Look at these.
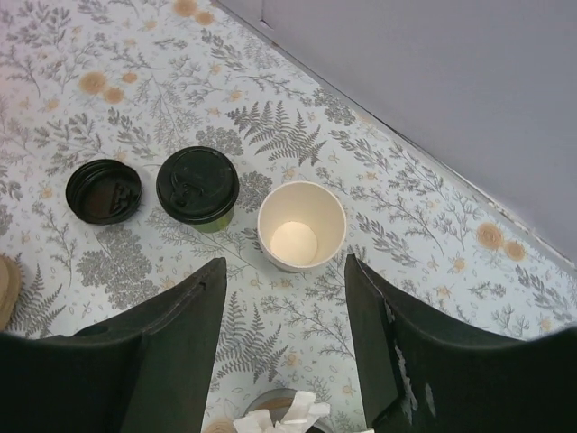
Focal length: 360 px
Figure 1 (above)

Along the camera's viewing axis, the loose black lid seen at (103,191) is 47.3 cm out.
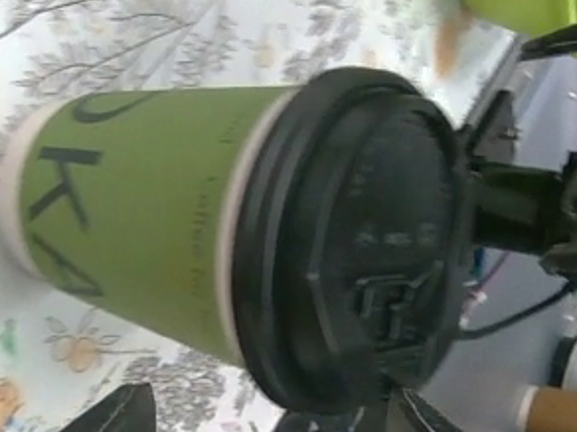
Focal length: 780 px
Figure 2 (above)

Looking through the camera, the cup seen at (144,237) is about 19.0 cm away.
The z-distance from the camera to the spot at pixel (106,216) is 20.0 cm.
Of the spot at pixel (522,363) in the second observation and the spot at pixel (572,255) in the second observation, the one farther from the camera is the spot at pixel (522,363) in the second observation.
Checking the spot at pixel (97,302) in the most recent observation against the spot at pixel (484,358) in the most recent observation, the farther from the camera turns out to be the spot at pixel (484,358) in the most recent observation.
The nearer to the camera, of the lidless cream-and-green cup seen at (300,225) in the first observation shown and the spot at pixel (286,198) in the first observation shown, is the spot at pixel (286,198) in the first observation shown.
